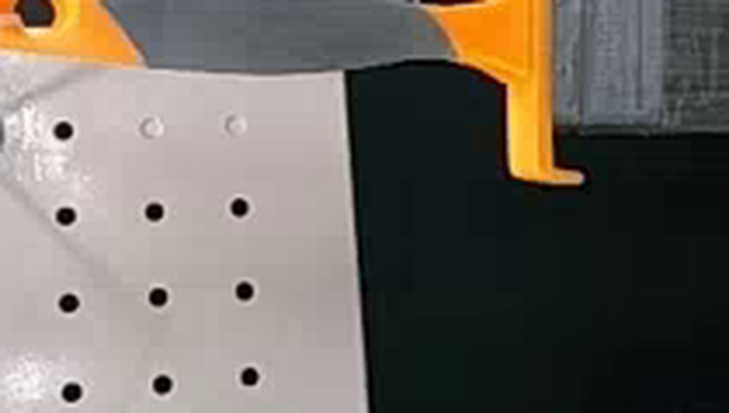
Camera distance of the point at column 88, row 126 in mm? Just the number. 263
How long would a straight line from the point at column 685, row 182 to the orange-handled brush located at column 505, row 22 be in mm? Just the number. 212
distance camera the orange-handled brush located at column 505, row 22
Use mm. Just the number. 194
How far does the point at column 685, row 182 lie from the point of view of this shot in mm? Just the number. 367
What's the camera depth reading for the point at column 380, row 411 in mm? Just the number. 316
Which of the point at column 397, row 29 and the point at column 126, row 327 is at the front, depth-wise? point at column 397, row 29
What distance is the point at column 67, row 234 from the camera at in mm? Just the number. 257
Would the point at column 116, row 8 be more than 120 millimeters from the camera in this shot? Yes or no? Yes
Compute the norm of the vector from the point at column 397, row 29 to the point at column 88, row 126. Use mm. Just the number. 131
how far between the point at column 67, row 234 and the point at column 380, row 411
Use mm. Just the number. 146
